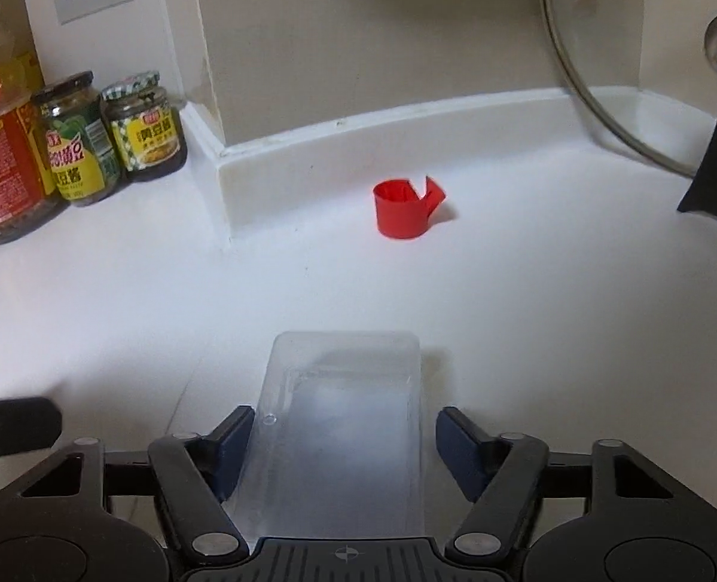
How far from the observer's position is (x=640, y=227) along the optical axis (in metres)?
0.276

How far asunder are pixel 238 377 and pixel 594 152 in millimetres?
381

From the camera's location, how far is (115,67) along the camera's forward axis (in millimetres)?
376

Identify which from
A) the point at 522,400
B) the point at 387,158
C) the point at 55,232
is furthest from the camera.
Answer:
the point at 55,232

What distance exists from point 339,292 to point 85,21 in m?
0.393

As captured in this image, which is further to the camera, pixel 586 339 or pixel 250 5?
pixel 250 5

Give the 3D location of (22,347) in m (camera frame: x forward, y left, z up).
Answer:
(0.223, 0.211, -0.034)

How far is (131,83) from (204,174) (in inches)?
5.75

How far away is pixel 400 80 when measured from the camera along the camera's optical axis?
29.4 centimetres

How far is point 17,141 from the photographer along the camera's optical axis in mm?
306

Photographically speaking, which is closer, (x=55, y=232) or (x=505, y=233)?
(x=505, y=233)

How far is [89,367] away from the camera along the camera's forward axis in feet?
0.677

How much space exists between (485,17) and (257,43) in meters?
0.180

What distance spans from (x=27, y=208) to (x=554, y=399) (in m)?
0.449

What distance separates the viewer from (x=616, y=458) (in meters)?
0.076

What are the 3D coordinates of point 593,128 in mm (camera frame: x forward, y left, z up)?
(384, -235, 164)

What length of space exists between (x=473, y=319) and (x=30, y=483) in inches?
7.72

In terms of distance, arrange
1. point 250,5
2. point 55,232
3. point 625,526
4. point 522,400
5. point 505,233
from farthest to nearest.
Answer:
point 55,232 → point 505,233 → point 250,5 → point 522,400 → point 625,526

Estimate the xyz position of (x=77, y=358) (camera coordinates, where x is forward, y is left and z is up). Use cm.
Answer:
(21.2, 15.6, -3.6)

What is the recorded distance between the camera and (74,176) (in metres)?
0.348

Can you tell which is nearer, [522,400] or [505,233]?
[522,400]

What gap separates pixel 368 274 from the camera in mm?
250

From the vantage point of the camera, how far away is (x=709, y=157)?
254 mm
